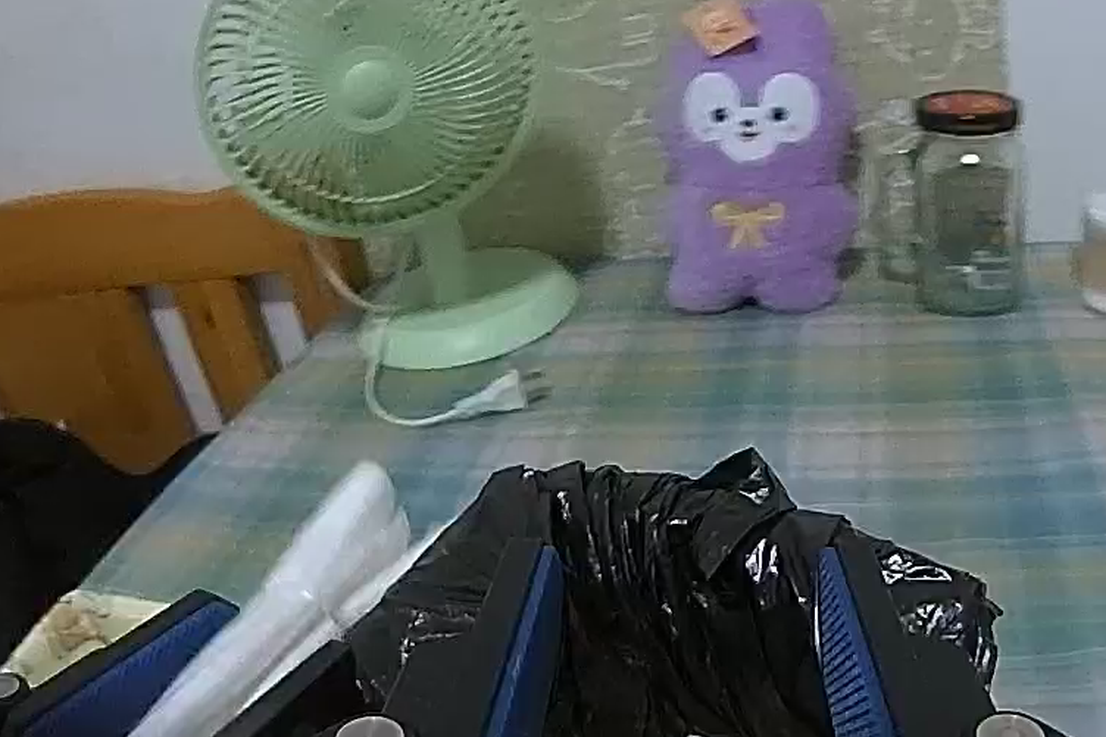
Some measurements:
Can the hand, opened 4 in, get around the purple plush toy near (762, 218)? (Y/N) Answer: N
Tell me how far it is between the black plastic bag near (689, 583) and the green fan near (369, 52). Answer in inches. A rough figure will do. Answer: 18 in
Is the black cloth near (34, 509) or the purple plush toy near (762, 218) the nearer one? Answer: the purple plush toy
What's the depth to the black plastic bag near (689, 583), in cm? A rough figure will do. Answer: 13 cm
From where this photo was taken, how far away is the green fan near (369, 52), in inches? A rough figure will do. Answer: 19 in
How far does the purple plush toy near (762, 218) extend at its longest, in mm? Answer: 217 mm
